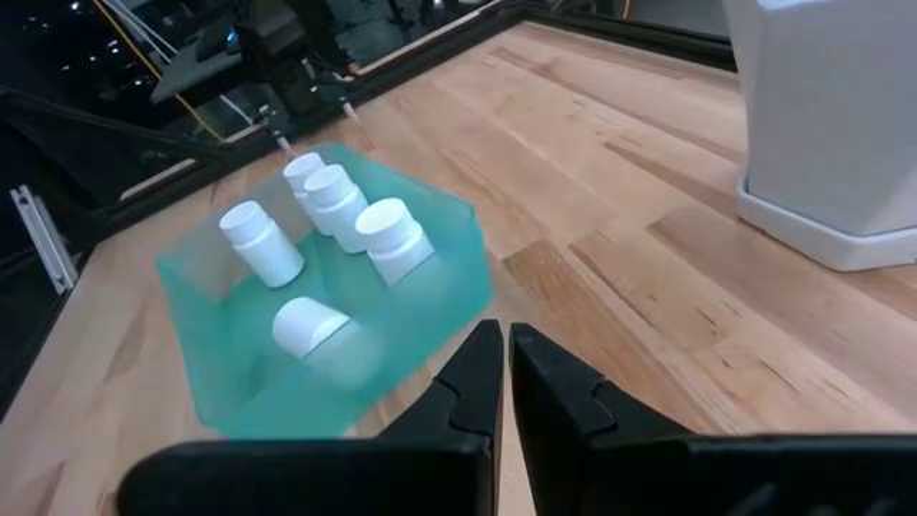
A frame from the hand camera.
longest extent of the bottle at column 255, row 237 - 75 mm
the bottle at column 255, row 237 width (real) - 38 mm
the bottle at column 255, row 237 z-depth - 381 mm
